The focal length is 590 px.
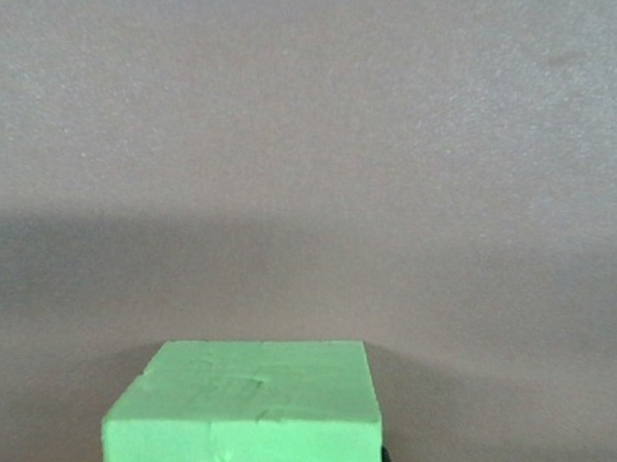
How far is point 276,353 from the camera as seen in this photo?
16.0 centimetres

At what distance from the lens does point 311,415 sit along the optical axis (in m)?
0.115

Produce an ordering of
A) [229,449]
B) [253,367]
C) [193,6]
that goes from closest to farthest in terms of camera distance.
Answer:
1. [229,449]
2. [253,367]
3. [193,6]

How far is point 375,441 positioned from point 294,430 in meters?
0.016

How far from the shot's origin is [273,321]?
0.174 metres

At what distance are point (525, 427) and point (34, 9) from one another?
18.9cm

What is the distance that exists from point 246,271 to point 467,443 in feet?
0.277

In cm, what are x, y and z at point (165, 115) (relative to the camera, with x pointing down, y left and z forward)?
(-3.3, 4.1, 17.0)

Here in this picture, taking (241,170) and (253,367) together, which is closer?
(253,367)

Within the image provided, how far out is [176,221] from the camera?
0.566 feet

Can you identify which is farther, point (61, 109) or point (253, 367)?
point (61, 109)

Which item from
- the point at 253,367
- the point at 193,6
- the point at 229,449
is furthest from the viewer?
the point at 193,6

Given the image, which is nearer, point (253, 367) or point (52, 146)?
point (253, 367)

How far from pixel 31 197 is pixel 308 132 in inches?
3.36

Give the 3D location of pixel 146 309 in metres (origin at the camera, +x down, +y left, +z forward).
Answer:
(0.024, 0.049, 0.176)

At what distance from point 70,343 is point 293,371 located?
0.257 ft

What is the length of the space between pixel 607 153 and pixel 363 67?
72mm

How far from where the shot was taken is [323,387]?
0.133 meters

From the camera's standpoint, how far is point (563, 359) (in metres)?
0.171

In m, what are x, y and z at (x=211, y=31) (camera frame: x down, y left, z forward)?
(-0.056, 0.027, 0.167)

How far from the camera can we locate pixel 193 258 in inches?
6.82

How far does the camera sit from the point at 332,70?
167mm

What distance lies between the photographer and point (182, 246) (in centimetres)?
17.3
